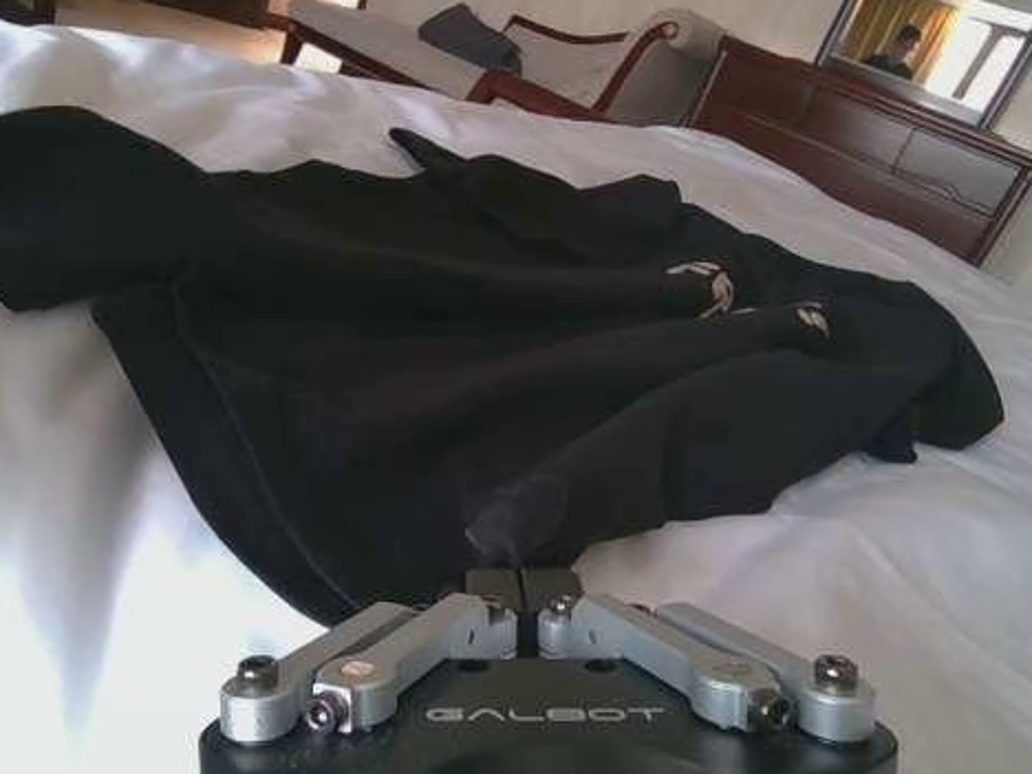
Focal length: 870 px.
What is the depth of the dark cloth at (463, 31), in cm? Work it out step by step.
Physical size ≈ 45.8 cm
Edge pixels: (431, 17), (520, 56)
Size in pixels = √((520 - 431)² + (56 - 17)²) = 97 px
Depth = focal length · physical size / size in pixels = 870 · 45.8 / 97 = 410.8 cm
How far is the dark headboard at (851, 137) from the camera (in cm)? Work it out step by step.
Physical size ≈ 113.1 cm
Edge pixels: (712, 73), (1012, 212)
Size in pixels = √((1012 - 712)² + (212 - 73)²) = 331 px
Depth = focal length · physical size / size in pixels = 870 · 113.1 / 331 = 297.3 cm
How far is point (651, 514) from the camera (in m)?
0.336
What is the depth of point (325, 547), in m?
0.265
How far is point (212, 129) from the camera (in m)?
0.562
